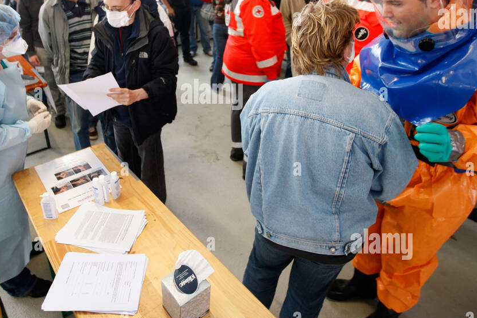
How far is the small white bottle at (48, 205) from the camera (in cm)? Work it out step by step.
Edges: (46, 192), (52, 219)
True size ≈ 12.4 cm
Apparent size = √((52 − 46)² + (219 − 192)²) = 28 px
Focal length ≈ 330 px
Depth = focal length × true size / apparent size = 330 × 12.4 / 28 = 146.1 cm
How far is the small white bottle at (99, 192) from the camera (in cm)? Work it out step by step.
Edges: (96, 177), (100, 205)
True size ≈ 13.2 cm
Apparent size = √((100 − 96)² + (205 − 177)²) = 28 px
Depth = focal length × true size / apparent size = 330 × 13.2 / 28 = 155.6 cm
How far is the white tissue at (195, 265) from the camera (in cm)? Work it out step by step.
Edges: (177, 256), (212, 273)
True size ≈ 13.6 cm
Apparent size = √((212 − 177)² + (273 − 256)²) = 39 px
Depth = focal length × true size / apparent size = 330 × 13.6 / 39 = 115.1 cm
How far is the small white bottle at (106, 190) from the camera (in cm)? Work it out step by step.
Edges: (104, 175), (110, 201)
True size ≈ 12.8 cm
Apparent size = √((110 − 104)² + (201 − 175)²) = 27 px
Depth = focal length × true size / apparent size = 330 × 12.8 / 27 = 156.4 cm
